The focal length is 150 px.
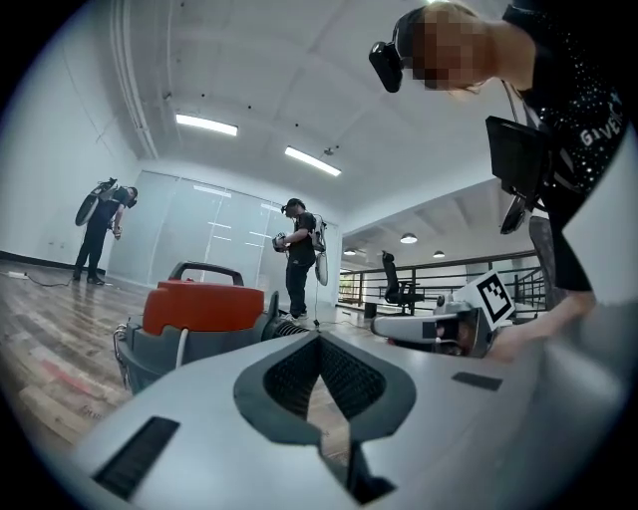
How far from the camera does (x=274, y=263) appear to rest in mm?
3236

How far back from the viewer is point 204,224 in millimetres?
2582

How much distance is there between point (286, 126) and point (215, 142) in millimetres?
1796

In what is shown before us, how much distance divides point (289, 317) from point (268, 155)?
3.786 metres

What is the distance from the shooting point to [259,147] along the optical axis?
307.8cm

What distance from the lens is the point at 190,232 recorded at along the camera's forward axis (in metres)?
2.426

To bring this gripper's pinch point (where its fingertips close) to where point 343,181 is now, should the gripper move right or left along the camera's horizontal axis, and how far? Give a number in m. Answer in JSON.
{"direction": "right", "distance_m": 0.712}

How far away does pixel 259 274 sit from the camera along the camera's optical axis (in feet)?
9.975

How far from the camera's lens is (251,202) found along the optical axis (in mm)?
3133

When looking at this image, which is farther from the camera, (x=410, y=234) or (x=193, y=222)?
(x=410, y=234)

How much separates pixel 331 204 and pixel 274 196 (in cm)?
166.8

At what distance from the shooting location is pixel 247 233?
3017 mm

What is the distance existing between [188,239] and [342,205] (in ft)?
13.356

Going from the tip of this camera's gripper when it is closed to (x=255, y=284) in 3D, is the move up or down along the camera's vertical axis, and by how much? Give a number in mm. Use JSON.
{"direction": "down", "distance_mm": 550}

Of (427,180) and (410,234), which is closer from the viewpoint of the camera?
(427,180)

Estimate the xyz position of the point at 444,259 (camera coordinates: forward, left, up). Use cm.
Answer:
(573.8, -571.6, -17.8)

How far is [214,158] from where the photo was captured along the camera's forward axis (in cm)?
275.0

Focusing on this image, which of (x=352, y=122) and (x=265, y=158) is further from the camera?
(x=265, y=158)

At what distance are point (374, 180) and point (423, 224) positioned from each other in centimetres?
206.8

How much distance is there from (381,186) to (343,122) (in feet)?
5.645

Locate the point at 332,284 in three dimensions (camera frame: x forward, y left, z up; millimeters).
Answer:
(3928, -350, -766)

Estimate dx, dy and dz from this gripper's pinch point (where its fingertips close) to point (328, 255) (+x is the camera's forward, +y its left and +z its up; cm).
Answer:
(388.1, -23.9, 5.6)

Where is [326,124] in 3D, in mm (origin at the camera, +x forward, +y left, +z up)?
(2562, -152, 2770)

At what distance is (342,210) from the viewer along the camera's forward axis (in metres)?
4.469

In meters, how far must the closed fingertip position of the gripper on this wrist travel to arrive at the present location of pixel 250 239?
3.299
